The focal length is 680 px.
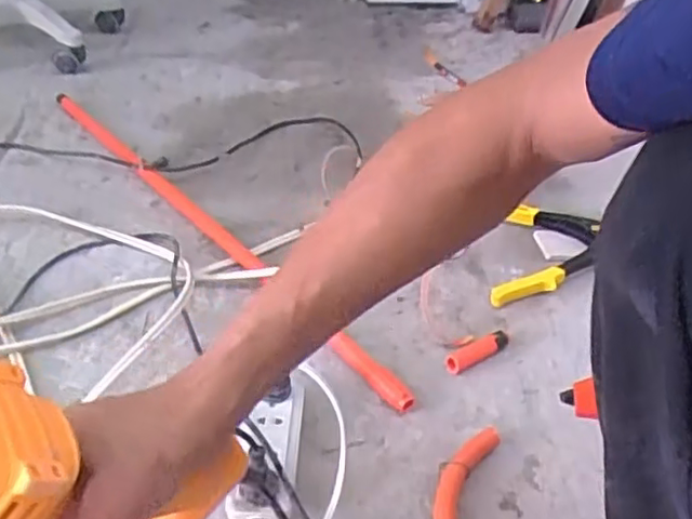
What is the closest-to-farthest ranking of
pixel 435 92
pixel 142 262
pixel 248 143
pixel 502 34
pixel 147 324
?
1. pixel 147 324
2. pixel 142 262
3. pixel 248 143
4. pixel 435 92
5. pixel 502 34

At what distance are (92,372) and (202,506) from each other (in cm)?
36.4

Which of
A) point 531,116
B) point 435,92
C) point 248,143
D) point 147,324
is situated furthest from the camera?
point 435,92

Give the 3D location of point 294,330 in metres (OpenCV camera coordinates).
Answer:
(-0.028, 0.039, 0.371)

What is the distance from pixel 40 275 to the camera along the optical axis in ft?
2.914

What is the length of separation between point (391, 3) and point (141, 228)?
1.323 m

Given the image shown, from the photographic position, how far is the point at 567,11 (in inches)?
67.36

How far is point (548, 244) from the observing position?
97.3 cm

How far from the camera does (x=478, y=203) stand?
1.266 feet

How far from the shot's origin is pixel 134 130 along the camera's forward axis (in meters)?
1.286

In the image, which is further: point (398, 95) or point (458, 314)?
point (398, 95)

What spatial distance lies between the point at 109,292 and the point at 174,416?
0.533 m

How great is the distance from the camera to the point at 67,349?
2.520 ft

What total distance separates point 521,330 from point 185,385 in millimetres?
546

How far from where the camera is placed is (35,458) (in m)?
0.290

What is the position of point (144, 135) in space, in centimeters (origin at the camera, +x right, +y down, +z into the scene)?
(-37.0, -22.7, 124.7)

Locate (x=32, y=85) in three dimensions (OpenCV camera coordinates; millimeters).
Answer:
(-647, -359, 1405)

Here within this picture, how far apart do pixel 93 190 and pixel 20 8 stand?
693 millimetres

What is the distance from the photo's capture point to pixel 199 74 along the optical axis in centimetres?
147.9

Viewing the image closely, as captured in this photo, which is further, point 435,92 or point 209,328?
point 435,92

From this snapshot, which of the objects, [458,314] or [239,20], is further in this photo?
[239,20]

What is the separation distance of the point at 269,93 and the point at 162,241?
559mm

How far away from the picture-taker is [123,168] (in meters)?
1.093
